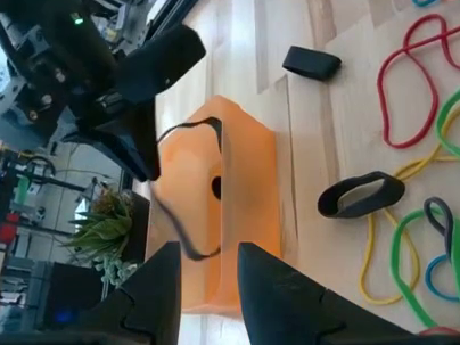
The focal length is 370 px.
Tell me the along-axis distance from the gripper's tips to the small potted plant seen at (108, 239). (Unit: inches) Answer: 11 in
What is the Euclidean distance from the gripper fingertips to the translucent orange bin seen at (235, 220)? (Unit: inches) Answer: 7 in
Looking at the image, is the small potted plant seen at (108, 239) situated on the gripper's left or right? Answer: Left
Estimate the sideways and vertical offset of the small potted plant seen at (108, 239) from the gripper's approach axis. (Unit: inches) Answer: Left: 4 in and down: 6 in
